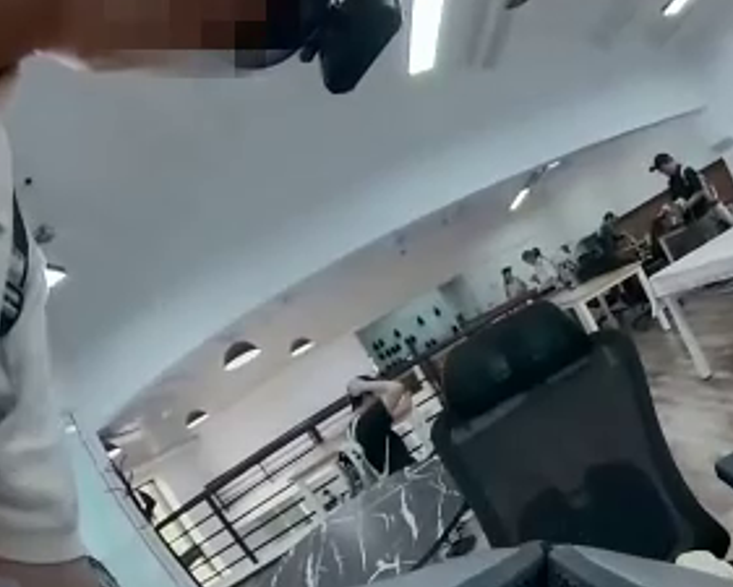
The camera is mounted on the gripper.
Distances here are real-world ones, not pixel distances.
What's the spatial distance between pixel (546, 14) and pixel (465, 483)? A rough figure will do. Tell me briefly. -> 476 centimetres or so.
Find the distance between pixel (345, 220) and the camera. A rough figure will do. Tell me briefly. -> 425 centimetres.
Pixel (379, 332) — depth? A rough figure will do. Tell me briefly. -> Maybe 754 centimetres.
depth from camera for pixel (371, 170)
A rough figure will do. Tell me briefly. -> Estimated at 425 centimetres.
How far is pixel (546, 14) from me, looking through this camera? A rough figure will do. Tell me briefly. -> I'd say 360 centimetres.
